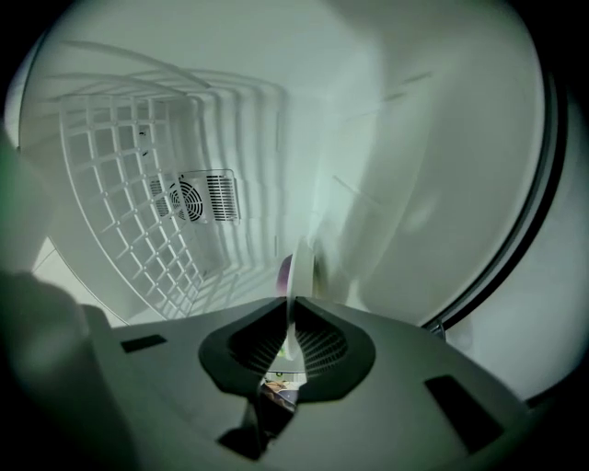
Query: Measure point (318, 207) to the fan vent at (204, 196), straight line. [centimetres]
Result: I'd say 19.7 cm.
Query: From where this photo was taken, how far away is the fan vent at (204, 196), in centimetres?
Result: About 21.5 cm.
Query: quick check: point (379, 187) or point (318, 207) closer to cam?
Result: Point (379, 187) is in front.
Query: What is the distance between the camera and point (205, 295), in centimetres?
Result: The camera is 24.8 cm from point (205, 295).
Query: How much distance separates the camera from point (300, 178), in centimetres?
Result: That's 20.5 cm.
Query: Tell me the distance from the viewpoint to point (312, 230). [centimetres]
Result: About 24.6 cm.
